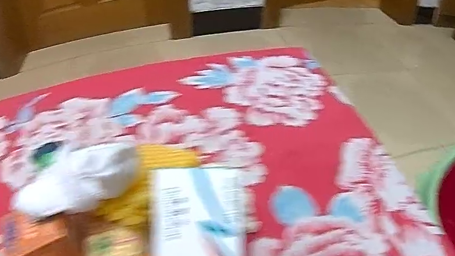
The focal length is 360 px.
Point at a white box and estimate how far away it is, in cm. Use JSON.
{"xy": [198, 206], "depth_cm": 19.6}
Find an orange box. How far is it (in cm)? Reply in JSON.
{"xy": [40, 251], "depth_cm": 17.4}
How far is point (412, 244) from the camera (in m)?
0.26
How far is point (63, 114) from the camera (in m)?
0.33
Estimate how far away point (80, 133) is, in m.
0.31
